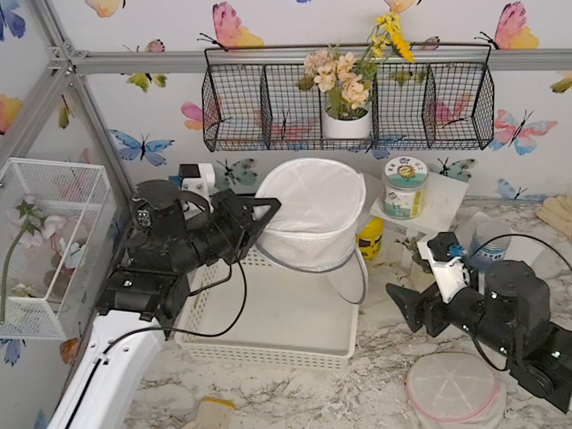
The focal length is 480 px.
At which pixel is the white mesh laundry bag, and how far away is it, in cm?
(460, 398), 84.7 cm
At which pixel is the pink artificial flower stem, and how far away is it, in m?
(27, 222), 0.758 m
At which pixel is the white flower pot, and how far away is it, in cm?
(358, 127), 92.9 cm
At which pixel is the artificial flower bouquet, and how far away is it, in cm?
(344, 80), 82.5 cm
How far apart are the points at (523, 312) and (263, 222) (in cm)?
35.3
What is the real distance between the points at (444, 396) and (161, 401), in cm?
52.5
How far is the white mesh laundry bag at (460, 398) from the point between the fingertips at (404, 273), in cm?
27.4
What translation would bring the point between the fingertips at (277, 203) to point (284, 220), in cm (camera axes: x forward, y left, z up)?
-1.0, -1.1, -2.6
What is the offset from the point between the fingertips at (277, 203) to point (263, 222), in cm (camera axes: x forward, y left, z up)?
-4.6, 1.4, -3.1
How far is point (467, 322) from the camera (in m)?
0.631
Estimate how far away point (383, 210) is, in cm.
90.0
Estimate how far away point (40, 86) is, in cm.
88.6
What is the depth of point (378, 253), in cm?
108.9
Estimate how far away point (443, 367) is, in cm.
89.7
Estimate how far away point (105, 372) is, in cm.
46.3
